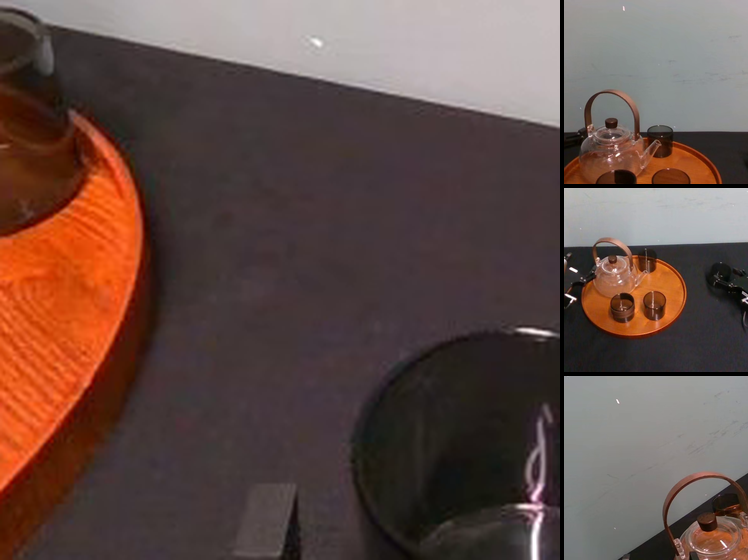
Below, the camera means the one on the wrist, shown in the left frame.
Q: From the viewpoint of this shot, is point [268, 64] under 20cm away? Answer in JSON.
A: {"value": false}
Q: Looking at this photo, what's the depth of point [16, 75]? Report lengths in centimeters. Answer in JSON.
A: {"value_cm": 34.4}
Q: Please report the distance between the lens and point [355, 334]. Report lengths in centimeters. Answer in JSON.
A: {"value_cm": 30.8}
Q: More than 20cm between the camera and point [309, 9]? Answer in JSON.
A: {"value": true}
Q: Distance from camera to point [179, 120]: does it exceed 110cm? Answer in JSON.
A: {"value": false}
